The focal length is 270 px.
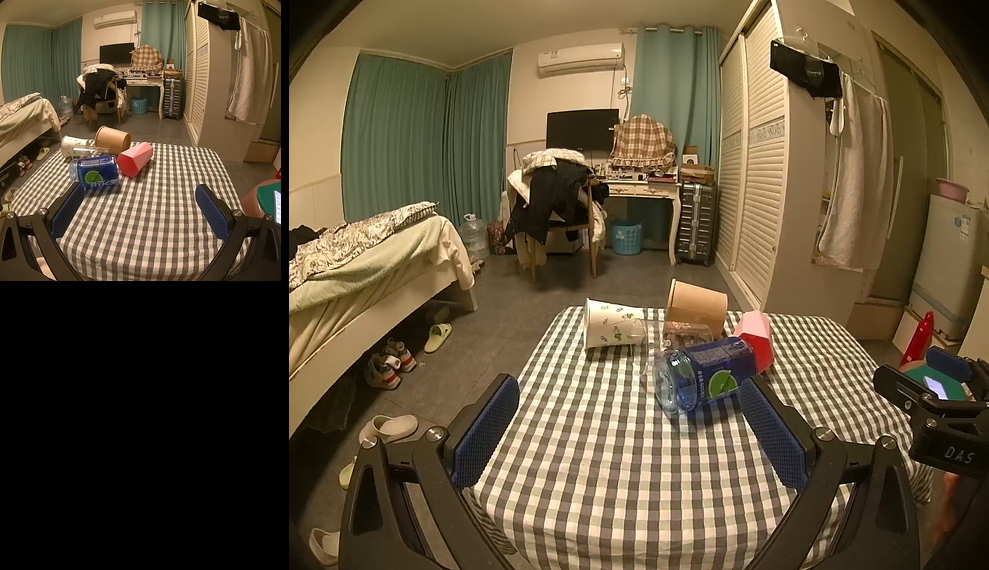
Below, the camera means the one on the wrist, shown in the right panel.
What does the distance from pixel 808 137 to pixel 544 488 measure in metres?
1.40

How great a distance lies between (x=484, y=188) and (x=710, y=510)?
3.44 m

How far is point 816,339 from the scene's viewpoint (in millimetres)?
406

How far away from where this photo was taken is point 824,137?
81.1 centimetres

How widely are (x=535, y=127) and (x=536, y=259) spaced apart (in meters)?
1.59

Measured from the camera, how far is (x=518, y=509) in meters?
0.17

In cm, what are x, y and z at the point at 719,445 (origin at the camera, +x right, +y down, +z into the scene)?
(9.2, 14.8, 23.7)

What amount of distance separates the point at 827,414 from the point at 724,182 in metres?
2.31

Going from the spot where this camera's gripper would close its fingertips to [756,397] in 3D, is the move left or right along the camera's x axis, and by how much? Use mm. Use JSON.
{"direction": "right", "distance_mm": 51}

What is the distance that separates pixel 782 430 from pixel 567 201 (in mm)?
1537

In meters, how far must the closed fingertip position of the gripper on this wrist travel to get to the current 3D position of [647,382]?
0.21

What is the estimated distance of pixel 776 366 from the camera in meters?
0.34

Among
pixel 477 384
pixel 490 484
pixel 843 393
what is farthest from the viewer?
pixel 477 384

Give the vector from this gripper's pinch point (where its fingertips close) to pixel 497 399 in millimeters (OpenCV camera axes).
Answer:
(-49, 2, -44)

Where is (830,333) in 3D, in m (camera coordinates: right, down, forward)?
(0.398, 0.064, 0.422)

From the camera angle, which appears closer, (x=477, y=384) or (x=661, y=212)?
(x=477, y=384)

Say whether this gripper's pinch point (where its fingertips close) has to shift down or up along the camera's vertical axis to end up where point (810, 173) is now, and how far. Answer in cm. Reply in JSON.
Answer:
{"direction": "up", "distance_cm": 60.1}

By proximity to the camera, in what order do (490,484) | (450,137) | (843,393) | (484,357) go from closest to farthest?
(490,484), (843,393), (484,357), (450,137)

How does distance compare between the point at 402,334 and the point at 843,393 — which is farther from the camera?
the point at 402,334

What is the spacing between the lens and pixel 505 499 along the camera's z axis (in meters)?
0.17

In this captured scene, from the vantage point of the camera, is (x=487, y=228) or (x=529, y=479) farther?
(x=487, y=228)

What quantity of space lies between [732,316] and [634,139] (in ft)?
7.47

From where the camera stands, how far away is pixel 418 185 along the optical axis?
2.19m

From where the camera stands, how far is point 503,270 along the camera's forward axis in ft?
6.91

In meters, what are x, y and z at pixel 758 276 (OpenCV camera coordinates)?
(0.747, -0.140, 1.433)

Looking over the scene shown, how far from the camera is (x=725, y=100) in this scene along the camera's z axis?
1.85 m

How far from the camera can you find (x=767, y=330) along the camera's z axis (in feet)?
1.09
